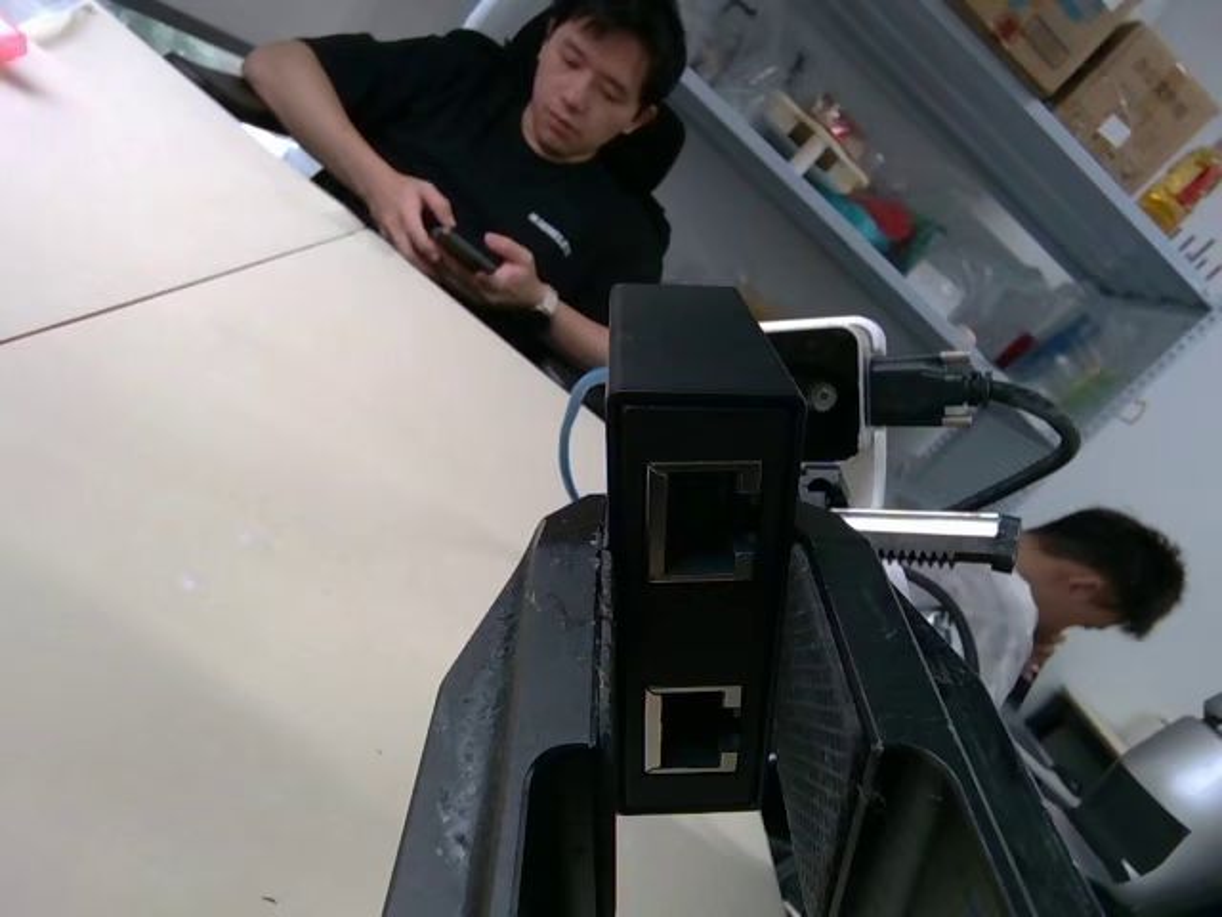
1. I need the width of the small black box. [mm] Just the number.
19
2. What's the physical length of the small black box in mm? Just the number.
70
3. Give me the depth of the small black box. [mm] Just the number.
77
